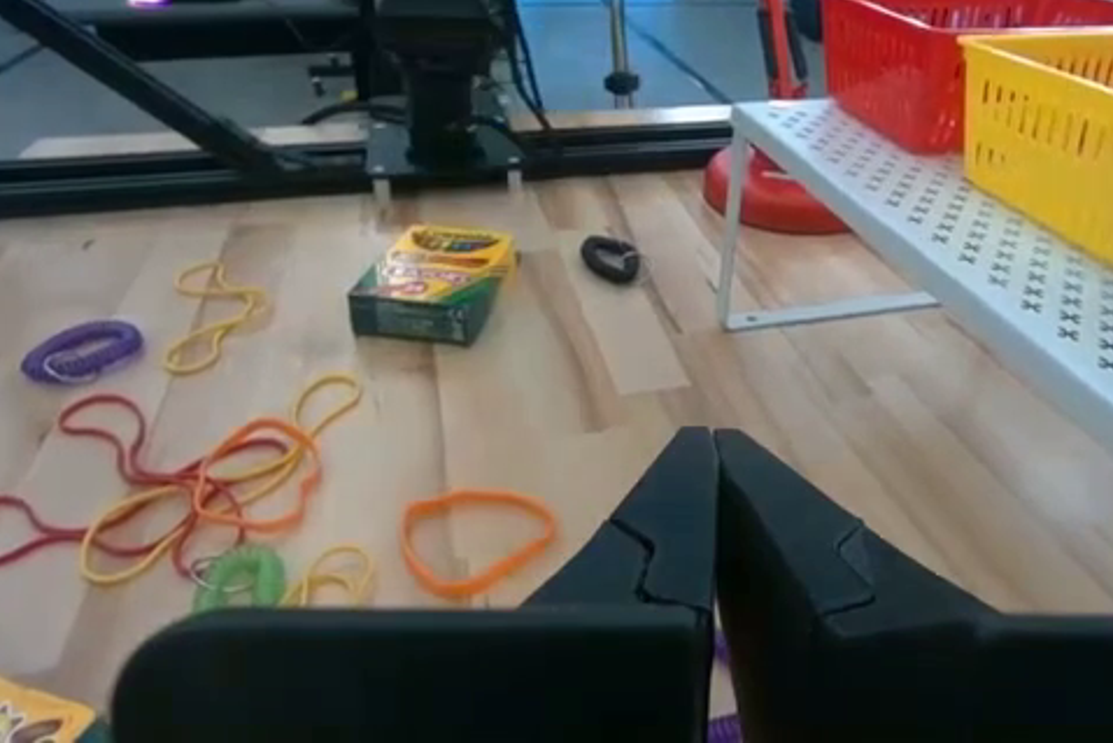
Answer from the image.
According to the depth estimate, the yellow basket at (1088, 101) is 9.6 inches from the camera.
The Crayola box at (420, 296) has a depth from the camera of 17.1 inches.
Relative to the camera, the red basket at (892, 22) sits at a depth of 12.8 inches.
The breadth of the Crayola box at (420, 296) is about 3.1 inches.
